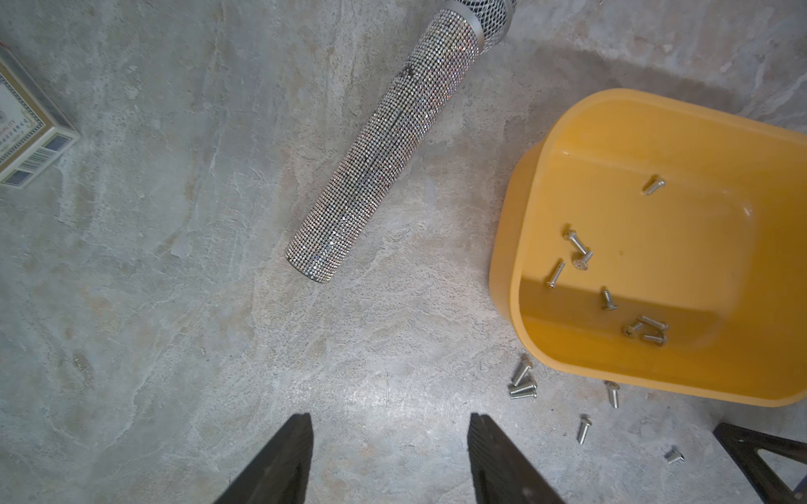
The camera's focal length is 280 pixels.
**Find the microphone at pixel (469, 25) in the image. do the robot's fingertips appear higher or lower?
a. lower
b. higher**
a

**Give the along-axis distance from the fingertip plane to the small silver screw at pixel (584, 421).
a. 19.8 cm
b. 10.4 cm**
b

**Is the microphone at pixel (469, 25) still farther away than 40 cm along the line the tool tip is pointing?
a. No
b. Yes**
a

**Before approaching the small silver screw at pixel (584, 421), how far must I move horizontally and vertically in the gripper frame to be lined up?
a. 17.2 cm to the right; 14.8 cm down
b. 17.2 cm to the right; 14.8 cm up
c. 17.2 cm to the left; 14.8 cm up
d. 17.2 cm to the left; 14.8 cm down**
a

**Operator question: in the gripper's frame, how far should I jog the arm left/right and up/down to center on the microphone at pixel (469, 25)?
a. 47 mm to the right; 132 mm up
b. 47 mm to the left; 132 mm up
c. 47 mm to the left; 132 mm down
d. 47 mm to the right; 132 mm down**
a

